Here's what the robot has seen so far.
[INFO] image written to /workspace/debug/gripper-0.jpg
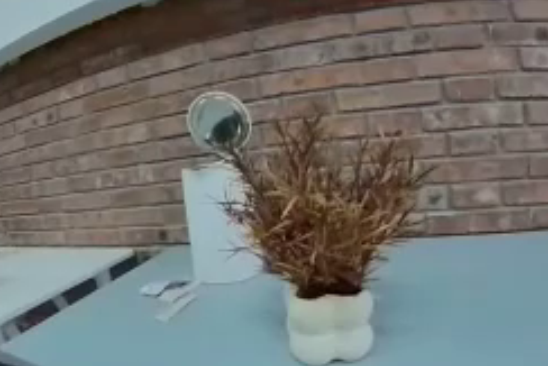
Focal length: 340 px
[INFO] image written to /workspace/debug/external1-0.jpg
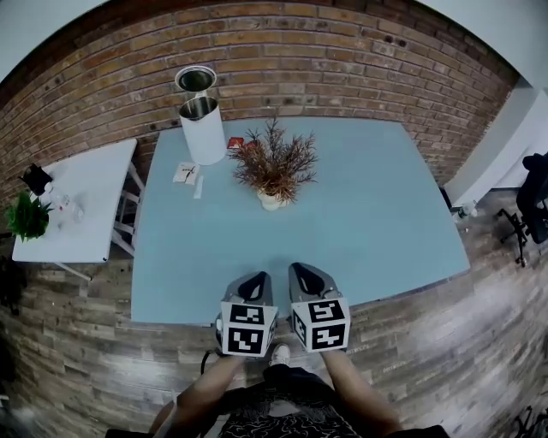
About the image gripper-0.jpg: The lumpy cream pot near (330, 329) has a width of 89 millimetres.
